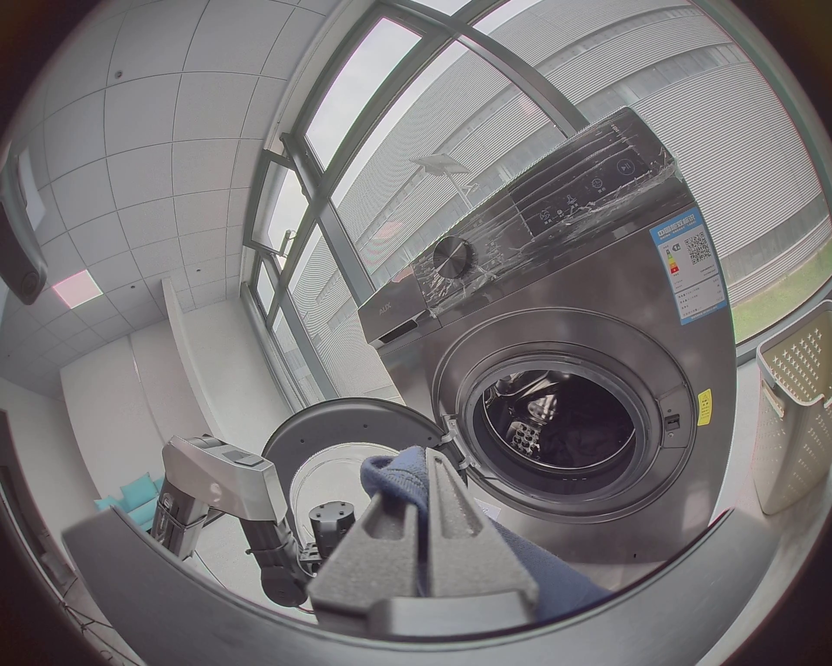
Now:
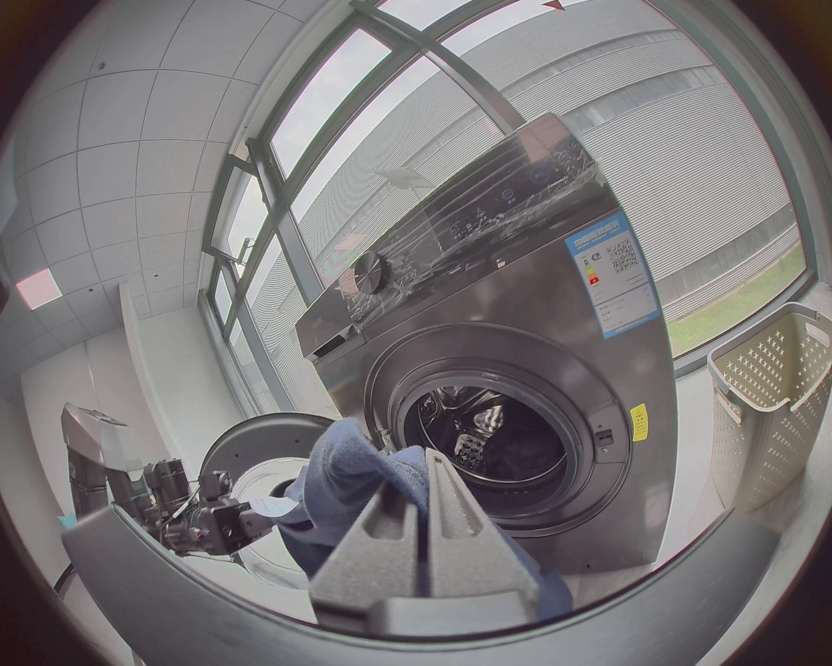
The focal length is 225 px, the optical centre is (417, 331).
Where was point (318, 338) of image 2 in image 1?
[386, 324]
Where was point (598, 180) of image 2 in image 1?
[677, 176]
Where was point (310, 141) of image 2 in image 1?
[346, 131]
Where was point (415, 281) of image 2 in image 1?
[502, 265]
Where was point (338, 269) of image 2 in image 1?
[379, 256]
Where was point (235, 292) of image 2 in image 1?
[277, 282]
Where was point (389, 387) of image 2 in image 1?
[461, 372]
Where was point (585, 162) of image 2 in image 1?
[666, 158]
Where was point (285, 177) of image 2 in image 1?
[323, 169]
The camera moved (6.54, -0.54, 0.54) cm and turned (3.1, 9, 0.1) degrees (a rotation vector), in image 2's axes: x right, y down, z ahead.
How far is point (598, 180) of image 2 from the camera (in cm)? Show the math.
Match in image 1: (677, 176)
Lens distortion: too large to triangulate
Depth: about 14.7 cm
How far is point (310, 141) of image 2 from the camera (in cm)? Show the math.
Match in image 1: (346, 131)
Lens distortion: too large to triangulate
Depth: about 122.8 cm
